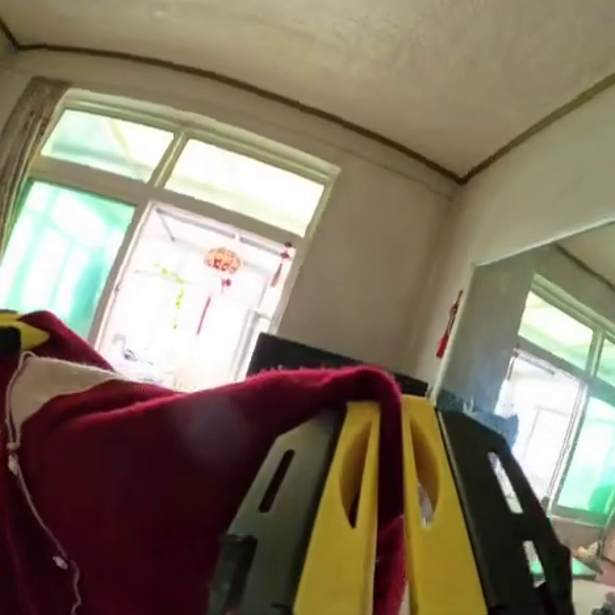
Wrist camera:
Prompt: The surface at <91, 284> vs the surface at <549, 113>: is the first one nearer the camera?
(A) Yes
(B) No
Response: B

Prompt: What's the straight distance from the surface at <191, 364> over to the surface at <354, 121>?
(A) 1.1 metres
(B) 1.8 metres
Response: B

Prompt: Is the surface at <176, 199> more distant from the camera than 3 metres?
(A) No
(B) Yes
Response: A

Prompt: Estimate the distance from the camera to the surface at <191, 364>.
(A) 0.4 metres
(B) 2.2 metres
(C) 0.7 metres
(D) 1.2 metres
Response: B

